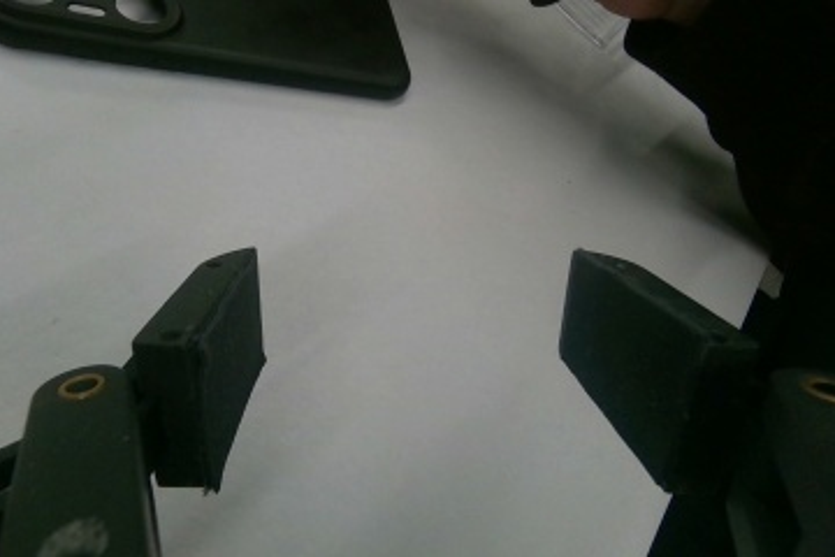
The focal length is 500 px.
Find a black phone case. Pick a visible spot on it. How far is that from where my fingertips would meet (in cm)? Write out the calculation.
Where the fingertips would meet: at (407, 307), depth ≈ 11.2 cm
Black phone case: at (323, 45), depth ≈ 21.5 cm
Ahead = object depth - fingertip depth = 21.5 - 11.2 = 10.3 cm
Right of the fingertips ≈ -2.6 cm
Down from the fingertips ≈ -10.6 cm
Distance = √(ahead² + right² + down²) = √(10.3² + (-2.6)² + (-10.6)²) = 15.0 cm
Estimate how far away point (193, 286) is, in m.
0.09
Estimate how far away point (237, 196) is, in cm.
17.8
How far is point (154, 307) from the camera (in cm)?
15.1
